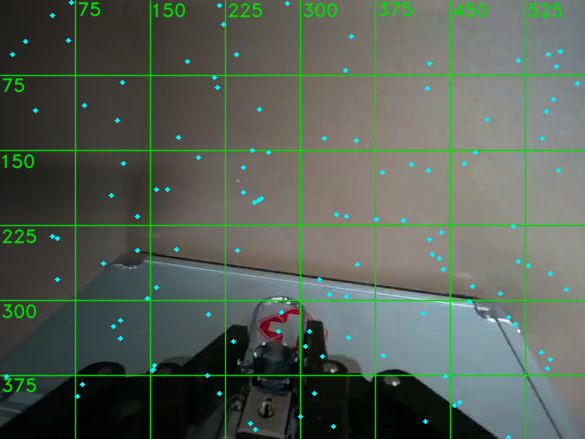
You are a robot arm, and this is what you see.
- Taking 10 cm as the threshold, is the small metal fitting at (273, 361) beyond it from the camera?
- yes
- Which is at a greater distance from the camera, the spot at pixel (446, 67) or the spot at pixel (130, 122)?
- Depth comparison of the spot at pixel (446, 67) and the spot at pixel (130, 122): the farther is the spot at pixel (130, 122).
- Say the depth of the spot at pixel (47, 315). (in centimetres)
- The distance between the lens and the spot at pixel (47, 315) is 28.1 cm.
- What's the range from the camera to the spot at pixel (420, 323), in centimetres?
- The spot at pixel (420, 323) has a depth from the camera of 19.0 cm.
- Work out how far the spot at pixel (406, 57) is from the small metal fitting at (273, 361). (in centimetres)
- The distance from the spot at pixel (406, 57) to the small metal fitting at (273, 361) is 15.0 cm.
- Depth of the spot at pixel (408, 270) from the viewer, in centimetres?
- Seen from the camera, the spot at pixel (408, 270) lies at a depth of 21.7 cm.
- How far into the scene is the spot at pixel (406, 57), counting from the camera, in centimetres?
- The estimated depth of the spot at pixel (406, 57) from the camera is 16.9 cm.
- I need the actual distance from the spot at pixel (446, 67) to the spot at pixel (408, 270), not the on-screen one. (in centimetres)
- The vector from the spot at pixel (446, 67) to the spot at pixel (408, 270) has a length of 11.4 cm.
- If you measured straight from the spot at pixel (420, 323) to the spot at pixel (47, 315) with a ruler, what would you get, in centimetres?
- Straight-line distance, the spot at pixel (420, 323) to the spot at pixel (47, 315): 28.1 cm.
